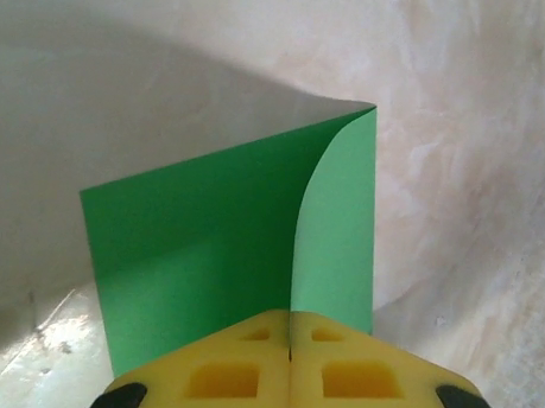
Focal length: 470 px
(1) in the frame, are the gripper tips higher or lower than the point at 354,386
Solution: Higher.
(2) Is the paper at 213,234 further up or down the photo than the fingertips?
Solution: Up.
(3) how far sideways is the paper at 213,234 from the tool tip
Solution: 1.9 centimetres to the left.
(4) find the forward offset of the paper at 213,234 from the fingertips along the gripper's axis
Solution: 2.7 centimetres.
